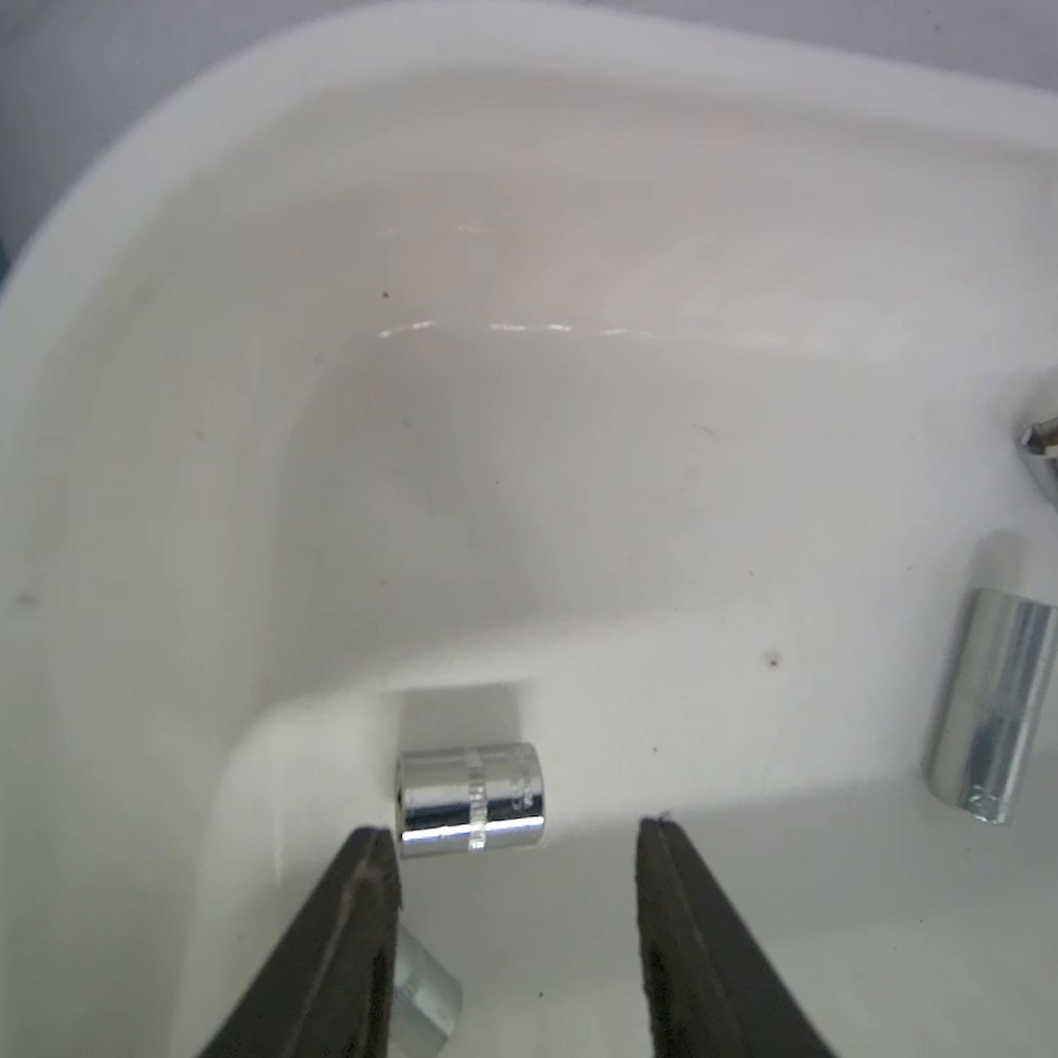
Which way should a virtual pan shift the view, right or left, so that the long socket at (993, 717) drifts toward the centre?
right

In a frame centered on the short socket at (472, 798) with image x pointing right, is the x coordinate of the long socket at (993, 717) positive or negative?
positive

